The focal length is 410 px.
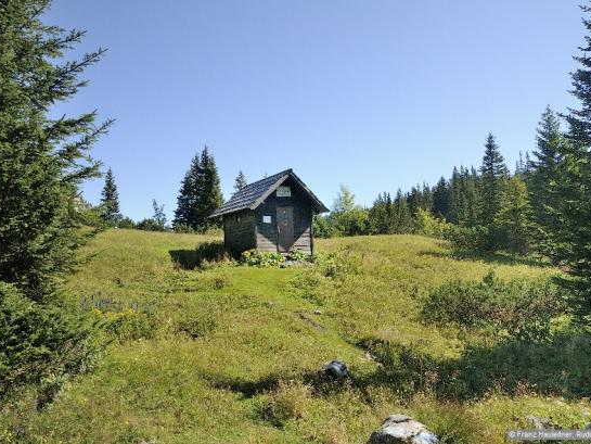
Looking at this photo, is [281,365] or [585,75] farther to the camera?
[585,75]

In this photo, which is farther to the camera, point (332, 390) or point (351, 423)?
point (332, 390)

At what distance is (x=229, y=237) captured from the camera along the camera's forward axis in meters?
31.3

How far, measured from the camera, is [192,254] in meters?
29.5

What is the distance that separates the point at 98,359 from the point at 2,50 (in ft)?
24.8

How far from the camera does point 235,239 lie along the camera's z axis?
98.3ft

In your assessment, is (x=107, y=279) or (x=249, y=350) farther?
(x=107, y=279)

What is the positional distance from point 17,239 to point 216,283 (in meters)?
11.6

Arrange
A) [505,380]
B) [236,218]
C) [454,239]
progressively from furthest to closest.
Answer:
[454,239] > [236,218] > [505,380]

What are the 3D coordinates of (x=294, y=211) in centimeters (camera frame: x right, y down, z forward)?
(-7, -76, 2872)

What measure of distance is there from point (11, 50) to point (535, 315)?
19.8 m

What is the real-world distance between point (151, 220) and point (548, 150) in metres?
51.6

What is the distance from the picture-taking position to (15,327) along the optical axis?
8.24 m

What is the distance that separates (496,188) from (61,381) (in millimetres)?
52832

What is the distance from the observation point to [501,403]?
8.97 m

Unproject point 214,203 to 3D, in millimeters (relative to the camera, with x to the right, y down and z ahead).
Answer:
(-12189, -2768, 61494)

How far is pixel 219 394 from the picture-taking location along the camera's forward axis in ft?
31.4

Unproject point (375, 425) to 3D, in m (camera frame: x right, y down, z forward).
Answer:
(1.62, 4.10, 8.18)

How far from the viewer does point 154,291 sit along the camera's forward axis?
65.5 feet

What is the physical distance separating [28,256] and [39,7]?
6366 mm

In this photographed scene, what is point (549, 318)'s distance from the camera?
54.1 feet

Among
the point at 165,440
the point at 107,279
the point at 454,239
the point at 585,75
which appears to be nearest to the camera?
the point at 165,440

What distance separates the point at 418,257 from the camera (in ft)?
98.6
